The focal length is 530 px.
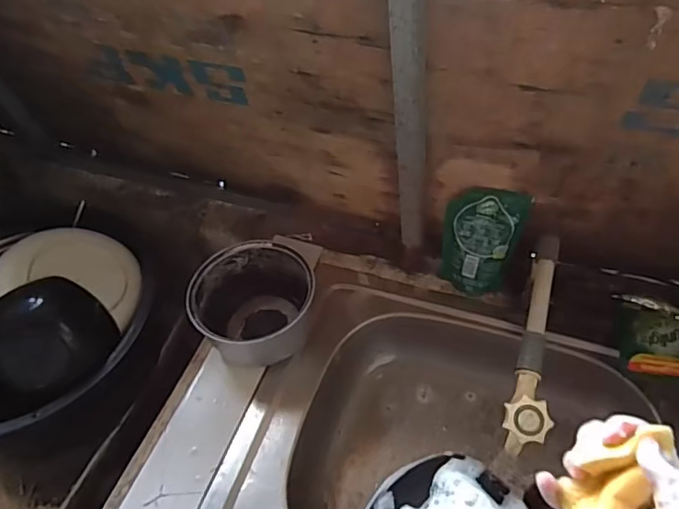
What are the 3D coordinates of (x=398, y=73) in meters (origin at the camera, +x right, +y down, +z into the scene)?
(0.066, -0.202, 0.584)

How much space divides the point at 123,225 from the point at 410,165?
0.595 meters

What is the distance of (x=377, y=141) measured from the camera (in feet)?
2.479

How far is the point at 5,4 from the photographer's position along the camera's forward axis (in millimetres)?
814

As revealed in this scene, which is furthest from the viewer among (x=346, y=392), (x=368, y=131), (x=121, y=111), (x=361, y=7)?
(x=121, y=111)

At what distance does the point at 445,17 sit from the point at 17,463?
3.009 ft

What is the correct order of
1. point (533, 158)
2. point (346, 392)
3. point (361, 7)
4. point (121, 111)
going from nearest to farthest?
point (361, 7)
point (533, 158)
point (346, 392)
point (121, 111)

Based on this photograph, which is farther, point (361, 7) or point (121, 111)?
point (121, 111)

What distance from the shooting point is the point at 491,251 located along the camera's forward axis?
79.4cm

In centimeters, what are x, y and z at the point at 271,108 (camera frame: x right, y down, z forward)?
(-9.8, -21.4, 77.8)

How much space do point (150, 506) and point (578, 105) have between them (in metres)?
0.707

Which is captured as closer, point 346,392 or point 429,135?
point 429,135

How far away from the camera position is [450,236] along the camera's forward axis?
2.674 ft

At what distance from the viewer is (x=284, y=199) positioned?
97.7cm

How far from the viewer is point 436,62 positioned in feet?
1.938

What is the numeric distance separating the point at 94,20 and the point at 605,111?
0.705 metres

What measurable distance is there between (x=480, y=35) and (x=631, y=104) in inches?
7.20

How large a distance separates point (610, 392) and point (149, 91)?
32.72 inches

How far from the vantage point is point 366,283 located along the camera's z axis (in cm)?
88.0

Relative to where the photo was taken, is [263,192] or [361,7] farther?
[263,192]

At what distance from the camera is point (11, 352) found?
0.772 metres

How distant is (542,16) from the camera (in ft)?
1.686

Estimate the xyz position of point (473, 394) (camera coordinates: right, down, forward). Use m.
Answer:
(0.217, 0.224, 0.858)
